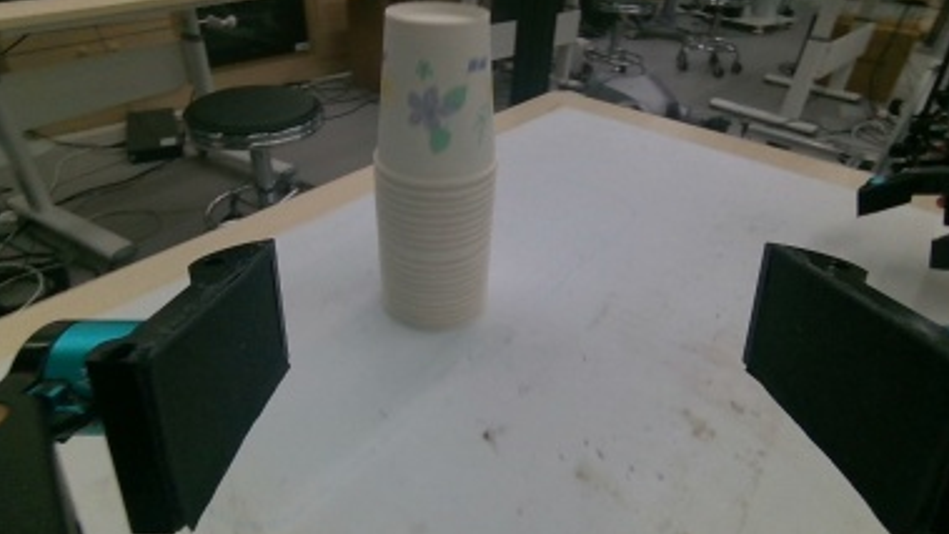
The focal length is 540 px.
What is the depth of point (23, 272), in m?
1.37
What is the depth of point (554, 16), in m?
1.42
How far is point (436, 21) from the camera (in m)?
0.26
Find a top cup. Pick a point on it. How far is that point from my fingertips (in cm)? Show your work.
Where the fingertips would meet: at (515, 291), depth ≈ 11.2 cm
Top cup: at (434, 119), depth ≈ 27.5 cm
Ahead = object depth - fingertip depth = 27.5 - 11.2 = 16.3 cm
Right of the fingertips ≈ -2.6 cm
Down from the fingertips ≈ -7.7 cm
Straight-line distance = sqrt(ahead^2 + right^2 + down^2) = sqrt(16.3^2 + (-2.6)^2 + (-7.7)^2) = 18.2 cm
